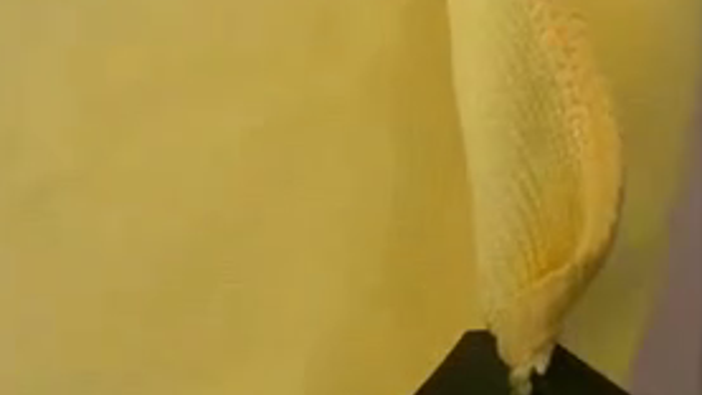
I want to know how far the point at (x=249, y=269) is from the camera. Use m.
It's 0.161 m away.
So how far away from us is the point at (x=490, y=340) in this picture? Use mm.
Roughly 100 mm.
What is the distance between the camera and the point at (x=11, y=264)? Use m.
Depth: 0.162 m.
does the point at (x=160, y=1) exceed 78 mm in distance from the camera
yes
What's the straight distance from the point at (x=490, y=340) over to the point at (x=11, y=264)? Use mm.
It's about 102 mm.
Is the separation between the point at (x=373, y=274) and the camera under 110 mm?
no
